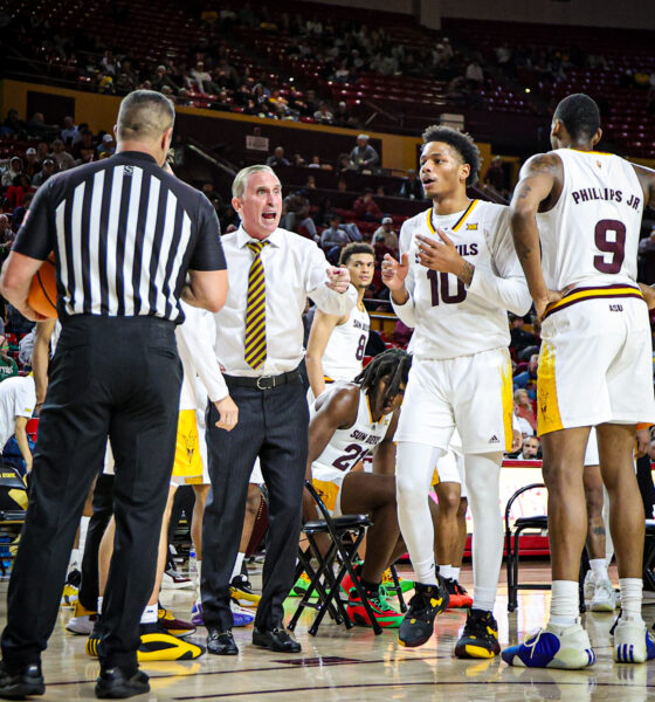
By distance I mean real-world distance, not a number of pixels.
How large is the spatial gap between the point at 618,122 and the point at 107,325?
81.4 feet

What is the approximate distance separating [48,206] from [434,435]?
2025 mm

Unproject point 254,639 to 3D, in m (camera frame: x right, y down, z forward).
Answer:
(-0.32, 1.28, 4.35)

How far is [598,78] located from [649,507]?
22585 millimetres

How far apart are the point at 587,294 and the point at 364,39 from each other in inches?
962

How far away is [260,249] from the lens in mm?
4641

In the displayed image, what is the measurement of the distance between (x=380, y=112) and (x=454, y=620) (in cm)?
2031

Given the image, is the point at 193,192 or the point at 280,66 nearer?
the point at 193,192

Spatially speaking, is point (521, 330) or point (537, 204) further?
point (521, 330)

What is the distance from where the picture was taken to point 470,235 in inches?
177

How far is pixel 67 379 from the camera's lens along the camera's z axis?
3.12 meters

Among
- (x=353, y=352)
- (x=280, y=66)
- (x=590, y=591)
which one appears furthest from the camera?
(x=280, y=66)

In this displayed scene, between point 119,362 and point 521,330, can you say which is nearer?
point 119,362

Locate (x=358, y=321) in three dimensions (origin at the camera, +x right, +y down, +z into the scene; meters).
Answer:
(0.23, -0.22, 7.32)

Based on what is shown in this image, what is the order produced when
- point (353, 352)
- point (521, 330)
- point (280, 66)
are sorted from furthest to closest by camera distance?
point (280, 66) > point (521, 330) > point (353, 352)

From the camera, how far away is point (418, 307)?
4.61 meters

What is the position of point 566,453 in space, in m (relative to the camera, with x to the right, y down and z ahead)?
(0.96, 0.41, 3.95)

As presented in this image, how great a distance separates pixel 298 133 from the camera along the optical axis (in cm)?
2259

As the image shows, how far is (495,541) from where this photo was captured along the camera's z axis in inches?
167

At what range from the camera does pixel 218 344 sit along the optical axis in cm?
458

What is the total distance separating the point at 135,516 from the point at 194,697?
2.04ft

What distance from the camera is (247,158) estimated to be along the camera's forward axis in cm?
2127

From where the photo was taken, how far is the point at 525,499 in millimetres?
8703
